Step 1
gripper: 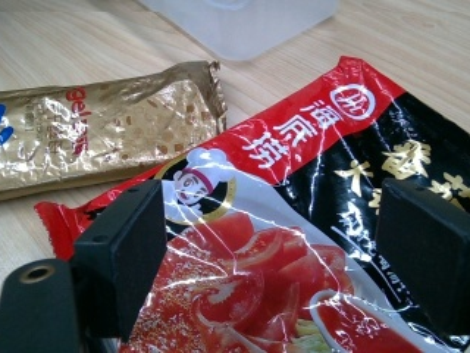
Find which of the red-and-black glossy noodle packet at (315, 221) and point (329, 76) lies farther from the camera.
Point (329, 76).
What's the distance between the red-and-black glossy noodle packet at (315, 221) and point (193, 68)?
12.7cm.
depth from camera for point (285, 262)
13.7cm.
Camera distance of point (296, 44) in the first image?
26.4cm.
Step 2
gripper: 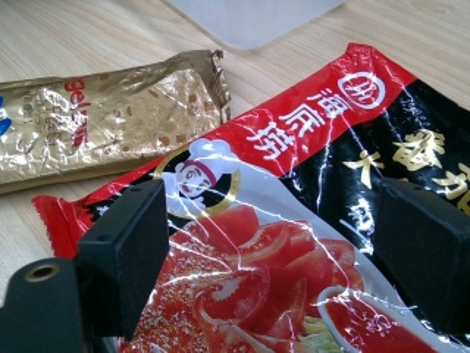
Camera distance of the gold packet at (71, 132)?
17.6cm.
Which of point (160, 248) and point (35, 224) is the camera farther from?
Point (35, 224).
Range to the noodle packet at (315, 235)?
13.6cm.
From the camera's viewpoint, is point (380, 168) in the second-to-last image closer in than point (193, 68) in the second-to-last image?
Yes.
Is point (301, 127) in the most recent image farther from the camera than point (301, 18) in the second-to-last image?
No.
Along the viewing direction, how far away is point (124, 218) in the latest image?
7.3cm.
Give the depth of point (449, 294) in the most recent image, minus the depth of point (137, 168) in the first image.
-11.3cm.
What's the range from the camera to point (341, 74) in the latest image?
18.1cm.
